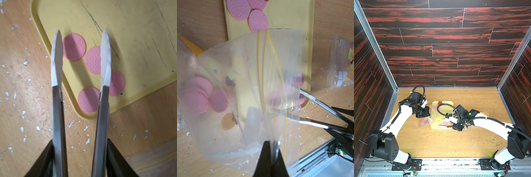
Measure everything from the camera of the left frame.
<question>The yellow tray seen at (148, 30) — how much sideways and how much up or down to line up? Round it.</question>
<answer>Go 12 cm right and 9 cm up.</answer>
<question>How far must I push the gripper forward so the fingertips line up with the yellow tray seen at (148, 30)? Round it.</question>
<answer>13 cm or so.</answer>
